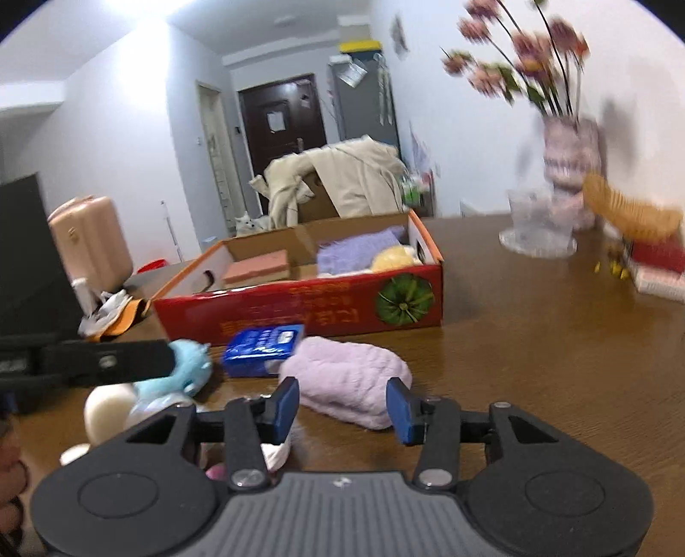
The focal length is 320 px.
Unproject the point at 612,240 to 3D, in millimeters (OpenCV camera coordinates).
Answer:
(519, -134, 444)

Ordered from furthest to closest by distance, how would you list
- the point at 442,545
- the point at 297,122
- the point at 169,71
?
the point at 297,122, the point at 169,71, the point at 442,545

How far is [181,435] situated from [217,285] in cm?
43.7

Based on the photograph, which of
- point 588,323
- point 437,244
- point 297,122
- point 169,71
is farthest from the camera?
point 297,122

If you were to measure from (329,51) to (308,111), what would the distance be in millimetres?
1011

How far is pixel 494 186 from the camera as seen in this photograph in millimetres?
1059

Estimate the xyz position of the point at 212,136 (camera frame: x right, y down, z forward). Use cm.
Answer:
(-162.4, -213.3, 326.9)

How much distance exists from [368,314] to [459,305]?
0.112 meters

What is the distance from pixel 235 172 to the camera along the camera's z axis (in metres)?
3.745

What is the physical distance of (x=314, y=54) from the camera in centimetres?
346.4

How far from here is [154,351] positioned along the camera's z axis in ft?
0.398

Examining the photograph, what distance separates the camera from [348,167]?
3.599 ft

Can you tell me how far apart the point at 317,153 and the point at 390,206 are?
346 millimetres

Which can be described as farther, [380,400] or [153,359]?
[380,400]

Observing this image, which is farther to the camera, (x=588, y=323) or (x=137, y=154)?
(x=137, y=154)

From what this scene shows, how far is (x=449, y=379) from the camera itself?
0.251 meters

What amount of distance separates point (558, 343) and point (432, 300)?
5.36 inches

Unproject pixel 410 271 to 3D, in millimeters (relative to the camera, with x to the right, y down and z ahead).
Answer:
(60, -35, 286)

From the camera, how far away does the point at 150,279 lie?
25.90 inches

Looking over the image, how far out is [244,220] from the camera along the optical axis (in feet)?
12.118

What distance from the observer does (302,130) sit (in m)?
4.124

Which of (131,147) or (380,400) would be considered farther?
(131,147)

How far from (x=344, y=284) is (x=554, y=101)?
1.846ft
